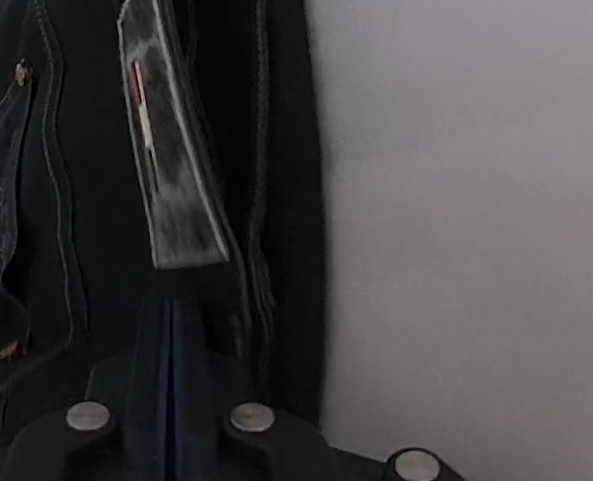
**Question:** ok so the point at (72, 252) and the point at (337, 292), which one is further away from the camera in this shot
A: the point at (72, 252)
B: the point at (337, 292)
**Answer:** A

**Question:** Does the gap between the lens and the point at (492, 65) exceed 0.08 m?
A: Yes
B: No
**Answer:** A

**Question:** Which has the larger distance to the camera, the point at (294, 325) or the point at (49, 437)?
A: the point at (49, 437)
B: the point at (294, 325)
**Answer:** B

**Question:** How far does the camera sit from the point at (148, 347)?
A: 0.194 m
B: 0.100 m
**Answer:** B

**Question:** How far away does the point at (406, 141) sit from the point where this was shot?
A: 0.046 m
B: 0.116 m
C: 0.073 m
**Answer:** B

